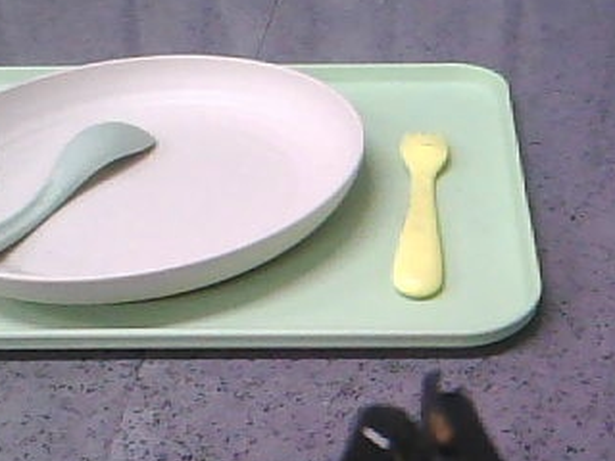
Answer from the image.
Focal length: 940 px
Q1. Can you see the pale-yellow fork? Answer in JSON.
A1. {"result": true}

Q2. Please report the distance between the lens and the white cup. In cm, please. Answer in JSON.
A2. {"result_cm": null}

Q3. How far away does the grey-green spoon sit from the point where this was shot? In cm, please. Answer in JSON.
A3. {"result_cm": 50}

